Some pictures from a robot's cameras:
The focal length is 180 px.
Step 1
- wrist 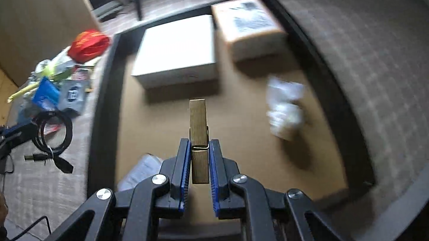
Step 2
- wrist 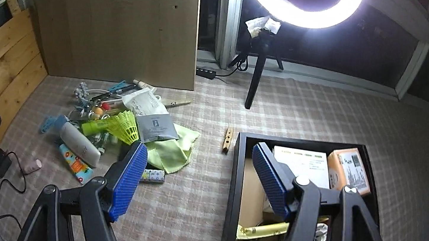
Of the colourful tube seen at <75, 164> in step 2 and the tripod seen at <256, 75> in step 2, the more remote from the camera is the tripod.
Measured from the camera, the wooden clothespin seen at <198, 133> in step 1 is 122 mm away.
